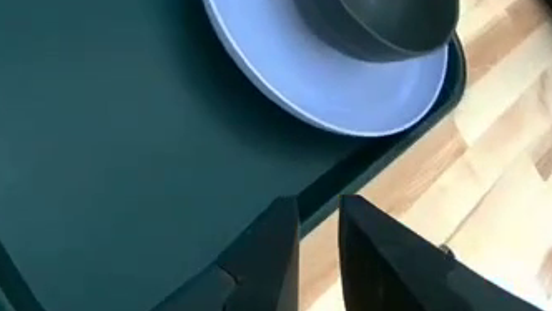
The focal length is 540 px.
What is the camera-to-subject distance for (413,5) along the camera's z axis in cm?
44.0

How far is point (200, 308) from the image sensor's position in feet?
0.209

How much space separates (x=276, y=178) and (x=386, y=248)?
1.025 ft

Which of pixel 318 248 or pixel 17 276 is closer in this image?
pixel 17 276

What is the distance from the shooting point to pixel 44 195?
0.995ft

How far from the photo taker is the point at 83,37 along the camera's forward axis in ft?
1.112

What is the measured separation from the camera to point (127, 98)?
34.4 cm

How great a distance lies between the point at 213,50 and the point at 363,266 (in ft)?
1.061

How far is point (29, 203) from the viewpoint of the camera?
0.978 feet

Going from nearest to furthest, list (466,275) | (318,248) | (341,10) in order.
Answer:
(466,275)
(341,10)
(318,248)

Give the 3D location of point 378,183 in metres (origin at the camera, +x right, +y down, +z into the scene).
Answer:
(0.085, 0.023, 0.449)

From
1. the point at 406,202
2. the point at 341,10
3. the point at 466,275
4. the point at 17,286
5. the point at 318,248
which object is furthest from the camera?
the point at 406,202

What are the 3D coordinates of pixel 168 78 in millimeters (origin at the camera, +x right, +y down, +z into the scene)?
(-73, -52, 365)

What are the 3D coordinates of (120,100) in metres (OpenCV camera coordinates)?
(-0.099, -0.035, 0.342)

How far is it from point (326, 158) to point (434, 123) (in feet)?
0.381

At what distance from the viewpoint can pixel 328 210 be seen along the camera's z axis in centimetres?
38.8

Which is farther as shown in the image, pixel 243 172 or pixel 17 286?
pixel 243 172

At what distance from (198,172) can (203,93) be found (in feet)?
0.186

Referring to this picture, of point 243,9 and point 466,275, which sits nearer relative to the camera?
point 466,275

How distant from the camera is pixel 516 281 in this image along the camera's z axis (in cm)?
51.4

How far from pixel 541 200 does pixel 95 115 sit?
0.465 m

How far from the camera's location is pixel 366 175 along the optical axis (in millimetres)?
417

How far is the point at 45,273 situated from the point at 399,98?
0.300m
